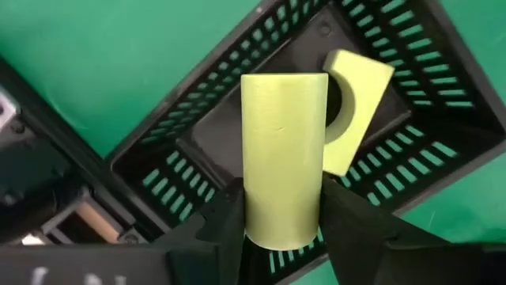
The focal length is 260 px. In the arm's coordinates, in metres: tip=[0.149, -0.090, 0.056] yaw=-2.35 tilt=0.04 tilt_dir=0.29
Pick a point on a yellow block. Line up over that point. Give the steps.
Yellow block: pixel (283, 98)
Spot straight below the gripper: (278, 189)
Error right in the picture ≈ 0.000 m
Error up in the picture ≈ 0.042 m
Picture right, in the arm's axes = (cos(yaw), sin(yaw)) = (cos(-2.35), sin(-2.35)) = (-0.703, -0.711)
Picture up, in the arm's axes = (-sin(yaw), cos(yaw)) = (0.711, -0.703)
Move = error right · picture right + error up · picture up = 0.000 · (-0.703, -0.711) + 0.042 · (0.711, -0.703) = (0.030, -0.030) m
Goal = tip + move = (0.149, -0.090) + (0.030, -0.030) = (0.179, -0.120) m
Distance to move = √(0.030² + (-0.030)²) = 0.042 m
Lined up before the move (within 0.02 m)? 0.042 ≥ 0.02, so no
